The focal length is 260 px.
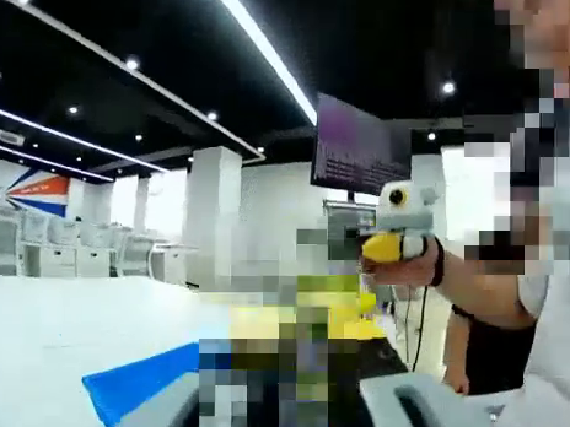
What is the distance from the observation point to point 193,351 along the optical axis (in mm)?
362

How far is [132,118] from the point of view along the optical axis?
3.58 meters

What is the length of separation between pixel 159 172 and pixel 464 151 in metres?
6.36

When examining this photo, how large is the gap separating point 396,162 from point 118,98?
384.1 centimetres

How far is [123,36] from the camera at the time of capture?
6.085 ft

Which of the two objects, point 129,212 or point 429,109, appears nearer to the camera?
point 429,109

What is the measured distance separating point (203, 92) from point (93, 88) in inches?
69.04

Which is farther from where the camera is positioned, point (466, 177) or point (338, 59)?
point (466, 177)

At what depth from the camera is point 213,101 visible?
3.27 meters

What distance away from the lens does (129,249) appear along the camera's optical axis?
2389 mm

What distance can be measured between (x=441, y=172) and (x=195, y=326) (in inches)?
169.83

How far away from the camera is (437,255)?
1.083 ft

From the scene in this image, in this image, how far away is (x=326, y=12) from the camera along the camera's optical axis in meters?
1.78

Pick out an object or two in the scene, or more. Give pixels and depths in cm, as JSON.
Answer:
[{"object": "box", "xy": [144, 383], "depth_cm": 25.7}]

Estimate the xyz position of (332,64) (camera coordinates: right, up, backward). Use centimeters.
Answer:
(50.1, 163.6, -247.5)

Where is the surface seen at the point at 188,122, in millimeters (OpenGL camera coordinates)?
(-1599, 1452, -3830)

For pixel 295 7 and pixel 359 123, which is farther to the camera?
pixel 295 7

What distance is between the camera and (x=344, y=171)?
973 mm
